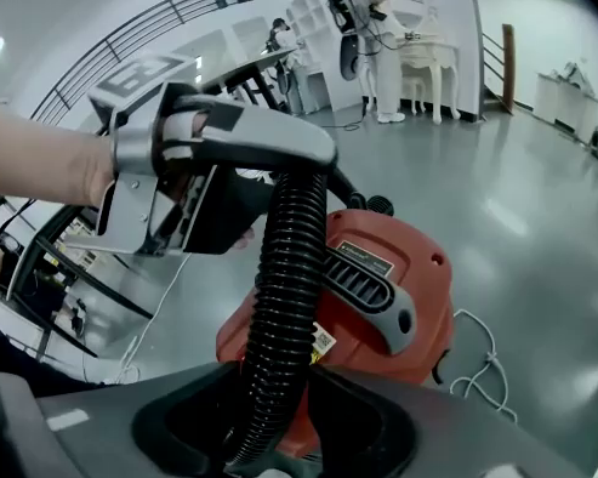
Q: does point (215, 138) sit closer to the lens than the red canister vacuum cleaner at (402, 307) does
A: yes
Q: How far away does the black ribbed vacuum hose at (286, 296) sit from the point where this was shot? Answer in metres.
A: 0.093 metres
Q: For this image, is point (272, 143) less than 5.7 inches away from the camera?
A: yes
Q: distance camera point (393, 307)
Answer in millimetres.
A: 117 millimetres
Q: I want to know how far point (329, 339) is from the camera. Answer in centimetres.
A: 14.3 centimetres
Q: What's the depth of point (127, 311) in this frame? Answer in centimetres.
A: 84.9 centimetres
